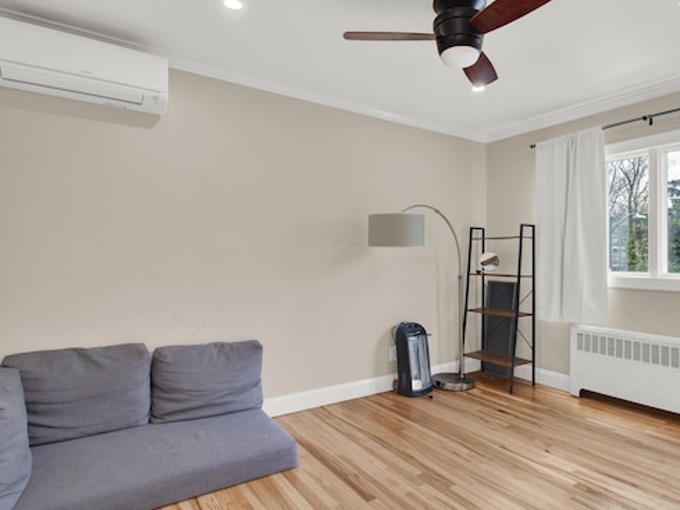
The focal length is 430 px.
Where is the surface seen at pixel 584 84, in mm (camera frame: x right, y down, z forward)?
(1967, -1372, 3336)

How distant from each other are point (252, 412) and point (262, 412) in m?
0.07

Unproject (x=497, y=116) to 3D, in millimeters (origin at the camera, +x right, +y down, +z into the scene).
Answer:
(1558, -1371, 4176)

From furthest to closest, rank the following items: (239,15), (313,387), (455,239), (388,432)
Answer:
1. (455,239)
2. (313,387)
3. (388,432)
4. (239,15)

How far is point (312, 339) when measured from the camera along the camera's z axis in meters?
3.69

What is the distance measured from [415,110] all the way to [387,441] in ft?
9.50

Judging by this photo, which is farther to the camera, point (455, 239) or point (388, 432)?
point (455, 239)

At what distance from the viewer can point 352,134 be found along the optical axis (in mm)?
3918

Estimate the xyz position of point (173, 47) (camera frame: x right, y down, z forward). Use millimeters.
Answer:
(-1095, -1375, 3013)

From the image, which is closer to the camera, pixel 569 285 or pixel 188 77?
pixel 188 77

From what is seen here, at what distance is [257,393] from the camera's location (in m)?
3.20

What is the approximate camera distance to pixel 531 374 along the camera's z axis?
4.26 metres

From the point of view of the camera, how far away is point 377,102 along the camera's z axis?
12.7 ft

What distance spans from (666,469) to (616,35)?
270 cm

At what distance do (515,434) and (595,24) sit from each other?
9.03 feet

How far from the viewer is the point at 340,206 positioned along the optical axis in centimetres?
383

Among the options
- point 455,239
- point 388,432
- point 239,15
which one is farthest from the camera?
point 455,239

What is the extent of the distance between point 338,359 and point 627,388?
2.47 metres

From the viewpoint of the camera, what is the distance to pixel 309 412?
360 cm

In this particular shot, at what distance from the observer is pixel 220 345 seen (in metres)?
3.19

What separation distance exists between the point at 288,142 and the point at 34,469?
2.62m

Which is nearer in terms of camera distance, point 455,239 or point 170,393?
point 170,393

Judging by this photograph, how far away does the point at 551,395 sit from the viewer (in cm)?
388
